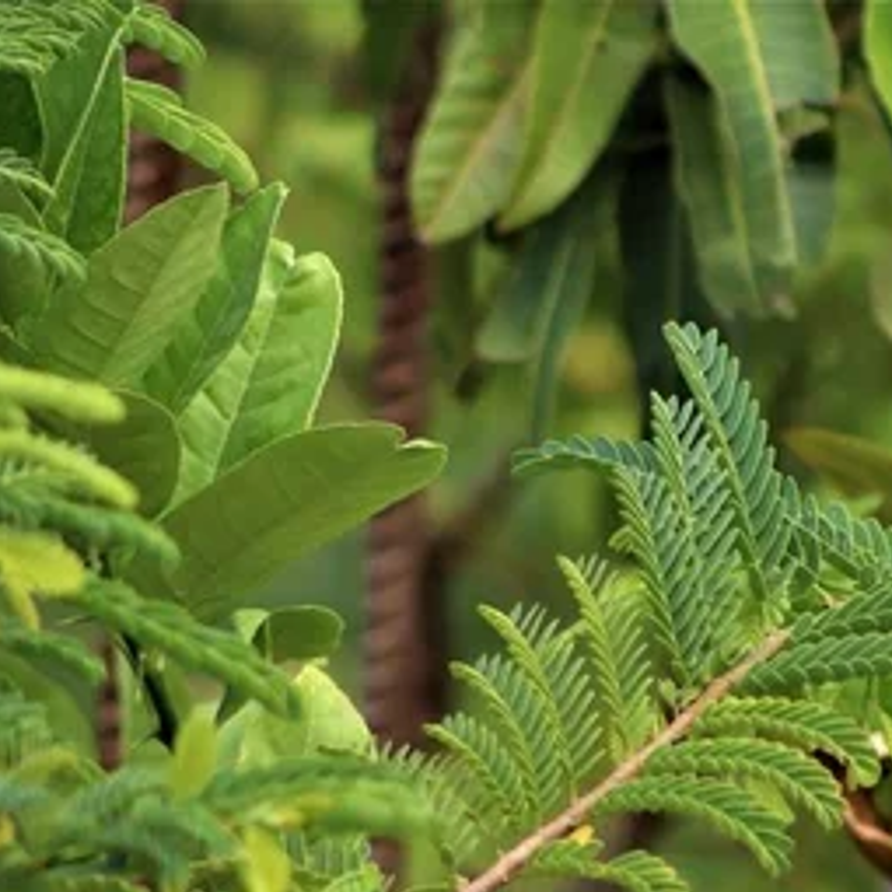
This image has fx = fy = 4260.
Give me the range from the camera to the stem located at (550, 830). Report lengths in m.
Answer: around 1.038 meters
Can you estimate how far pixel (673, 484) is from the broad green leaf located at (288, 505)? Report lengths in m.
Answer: around 0.095 meters
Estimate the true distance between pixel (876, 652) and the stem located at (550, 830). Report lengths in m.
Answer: around 0.093 meters
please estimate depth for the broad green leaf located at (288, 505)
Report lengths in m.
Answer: around 1.045 meters
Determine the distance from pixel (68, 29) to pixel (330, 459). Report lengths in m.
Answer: around 0.143 meters
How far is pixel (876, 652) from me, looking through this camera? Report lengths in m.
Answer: around 1.011 meters
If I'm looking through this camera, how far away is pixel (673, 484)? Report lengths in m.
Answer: around 1.050 meters
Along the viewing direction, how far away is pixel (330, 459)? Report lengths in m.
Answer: around 1.035 meters
